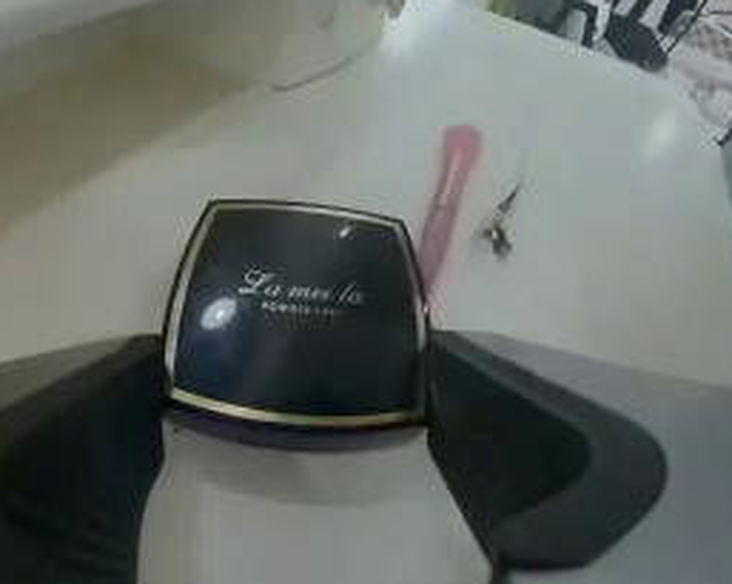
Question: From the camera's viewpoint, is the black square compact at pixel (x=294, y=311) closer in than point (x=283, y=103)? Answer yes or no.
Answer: Yes

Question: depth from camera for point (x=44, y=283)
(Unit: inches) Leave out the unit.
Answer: 4.9

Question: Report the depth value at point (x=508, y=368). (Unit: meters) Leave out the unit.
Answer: 0.082

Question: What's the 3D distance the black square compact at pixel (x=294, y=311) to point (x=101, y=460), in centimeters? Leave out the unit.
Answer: 4.9

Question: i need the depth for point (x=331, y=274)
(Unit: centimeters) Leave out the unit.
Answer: 10.2

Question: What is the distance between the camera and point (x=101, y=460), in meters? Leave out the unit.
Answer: 0.072

